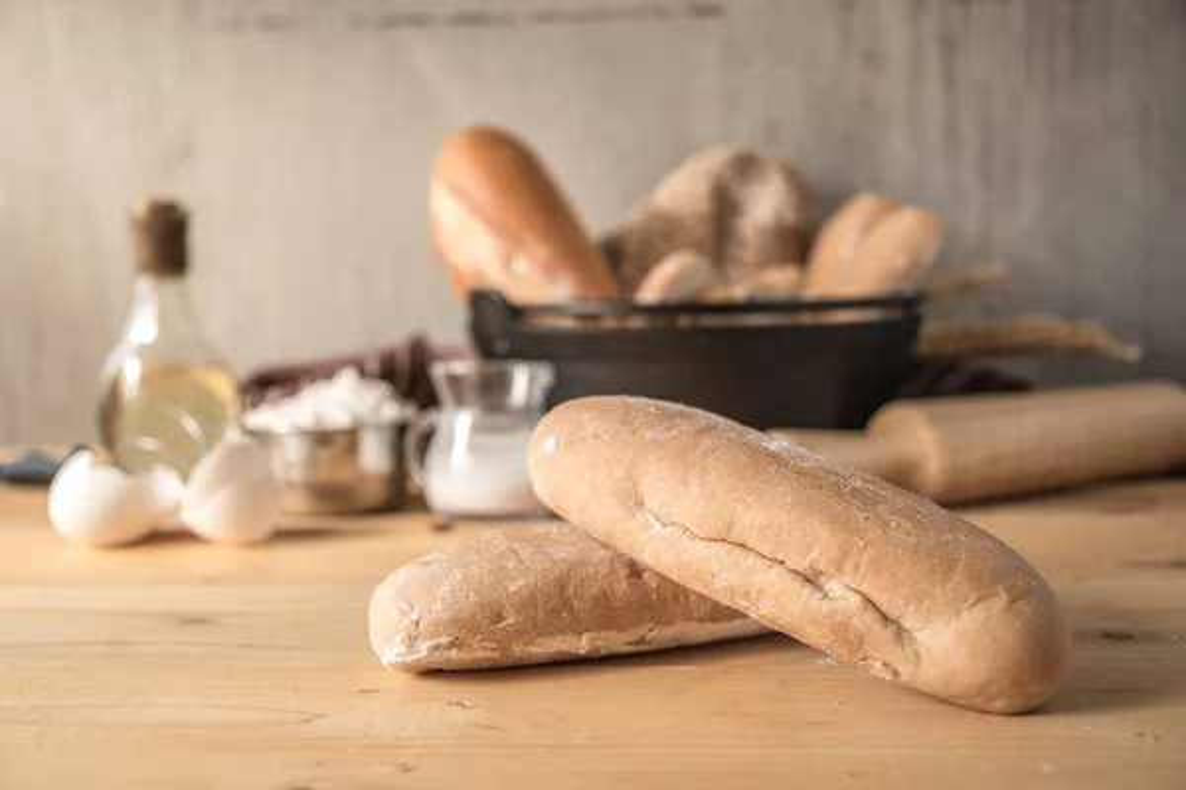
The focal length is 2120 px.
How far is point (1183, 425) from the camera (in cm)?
127.4
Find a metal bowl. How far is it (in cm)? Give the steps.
Location: (338, 469)
Opposite edges: (271, 463), (406, 474)
Apparent span = √((406 − 271)² + (474 − 463)²) = 135 px
True span ≈ 7.7 cm
Depth = focal length × true span / apparent span = 2120 × 7.7 / 135 = 120.9 cm
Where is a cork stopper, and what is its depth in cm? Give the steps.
Location: (159, 237)
Opposite edges: (155, 198), (163, 275)
Apparent span = √((163 − 155)² + (275 − 198)²) = 77 px
True span ≈ 4.4 cm
Depth = focal length × true span / apparent span = 2120 × 4.4 / 77 = 121.1 cm
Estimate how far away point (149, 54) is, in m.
1.558
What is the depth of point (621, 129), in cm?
154.1
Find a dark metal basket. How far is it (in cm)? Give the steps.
Location: (718, 354)
Opposite edges: (473, 338), (908, 362)
Apparent span = √((908 − 473)² + (362 − 338)²) = 436 px
True span ≈ 24.5 cm
Depth = focal length × true span / apparent span = 2120 × 24.5 / 436 = 119.1 cm
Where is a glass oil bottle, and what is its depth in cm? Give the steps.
Location: (163, 360)
Opposite edges: (159, 200), (165, 465)
Apparent span = √((165 − 159)² + (465 − 200)²) = 265 px
True span ≈ 15.5 cm
Depth = focal length × true span / apparent span = 2120 × 15.5 / 265 = 124.0 cm
